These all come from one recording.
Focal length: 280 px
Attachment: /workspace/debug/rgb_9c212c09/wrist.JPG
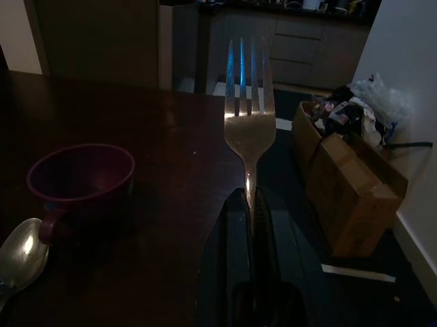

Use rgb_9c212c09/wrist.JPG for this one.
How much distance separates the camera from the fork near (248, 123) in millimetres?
The fork near (248, 123) sits about 127mm away.

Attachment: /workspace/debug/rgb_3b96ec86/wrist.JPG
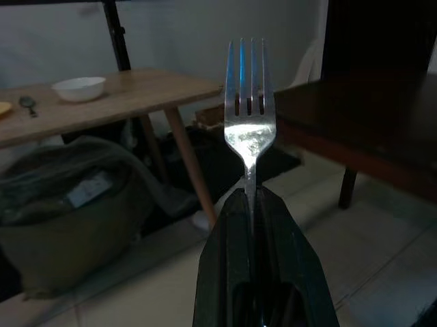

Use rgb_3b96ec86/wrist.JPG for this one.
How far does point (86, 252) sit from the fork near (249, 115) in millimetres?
It comes to 943mm.

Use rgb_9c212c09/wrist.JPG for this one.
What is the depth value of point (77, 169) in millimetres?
Close to 297mm.

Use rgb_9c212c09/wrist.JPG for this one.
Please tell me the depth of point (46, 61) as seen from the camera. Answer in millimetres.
Estimated at 1055mm.

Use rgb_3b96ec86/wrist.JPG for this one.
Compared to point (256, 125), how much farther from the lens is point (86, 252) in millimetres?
Point (86, 252) is 772mm farther back.

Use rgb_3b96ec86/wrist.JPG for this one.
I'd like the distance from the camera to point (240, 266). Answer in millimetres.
Roughly 68mm from the viewpoint.

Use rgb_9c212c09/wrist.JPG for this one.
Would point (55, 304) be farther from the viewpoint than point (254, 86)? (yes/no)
yes

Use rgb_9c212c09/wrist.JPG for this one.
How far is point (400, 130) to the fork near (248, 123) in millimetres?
I'd say 1395mm.

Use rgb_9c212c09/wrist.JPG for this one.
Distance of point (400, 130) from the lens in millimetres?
I'd say 1254mm.

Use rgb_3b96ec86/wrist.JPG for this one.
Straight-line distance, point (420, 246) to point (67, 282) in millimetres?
approx 1256mm

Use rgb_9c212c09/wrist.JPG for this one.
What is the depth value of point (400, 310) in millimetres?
Roughly 917mm.

